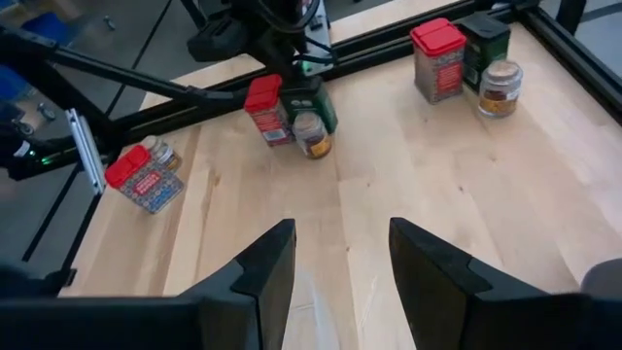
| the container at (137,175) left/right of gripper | Left. |
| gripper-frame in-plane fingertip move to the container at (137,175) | Left 25.1 cm, down 9.4 cm. |
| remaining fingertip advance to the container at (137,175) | 30.5 cm. |
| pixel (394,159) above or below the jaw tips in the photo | Above. |
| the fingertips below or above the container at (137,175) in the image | Below. |
